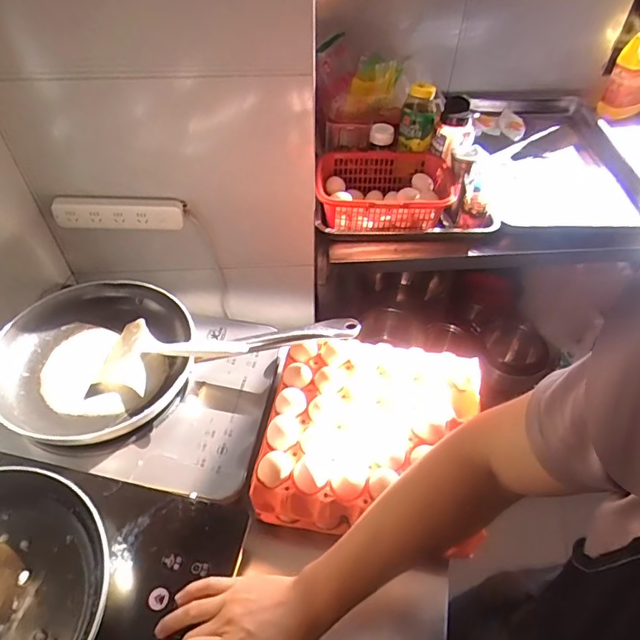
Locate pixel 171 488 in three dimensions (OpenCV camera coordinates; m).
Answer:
(-0.192, 0.218, 0.628)

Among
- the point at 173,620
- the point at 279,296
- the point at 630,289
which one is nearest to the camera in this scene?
the point at 173,620

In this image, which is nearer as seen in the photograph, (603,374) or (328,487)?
(328,487)

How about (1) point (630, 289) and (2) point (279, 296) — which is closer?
(2) point (279, 296)

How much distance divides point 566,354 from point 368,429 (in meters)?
1.099

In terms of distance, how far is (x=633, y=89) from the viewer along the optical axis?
1302 mm

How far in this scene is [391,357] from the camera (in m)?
0.758

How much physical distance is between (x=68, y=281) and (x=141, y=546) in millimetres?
666

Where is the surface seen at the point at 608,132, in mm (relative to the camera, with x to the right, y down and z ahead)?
(792, -515, 1330)

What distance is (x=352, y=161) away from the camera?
1.081 m

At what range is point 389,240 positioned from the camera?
3.426 feet

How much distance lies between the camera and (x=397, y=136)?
3.651 feet

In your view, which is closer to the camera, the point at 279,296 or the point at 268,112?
the point at 268,112

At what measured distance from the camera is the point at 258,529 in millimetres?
683

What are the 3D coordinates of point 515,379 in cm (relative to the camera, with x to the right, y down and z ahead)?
(60.2, 18.5, 149.9)

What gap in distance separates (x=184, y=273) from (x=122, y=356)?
345 millimetres

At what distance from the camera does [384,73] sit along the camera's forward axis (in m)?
1.089

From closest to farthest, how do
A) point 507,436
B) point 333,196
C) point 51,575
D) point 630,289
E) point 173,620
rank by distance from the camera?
point 507,436 < point 173,620 < point 51,575 < point 333,196 < point 630,289

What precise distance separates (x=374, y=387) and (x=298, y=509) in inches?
8.03

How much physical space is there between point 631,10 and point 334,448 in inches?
57.67

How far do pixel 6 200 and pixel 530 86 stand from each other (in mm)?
1249

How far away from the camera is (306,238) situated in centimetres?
102.3

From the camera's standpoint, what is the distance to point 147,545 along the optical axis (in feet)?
1.844
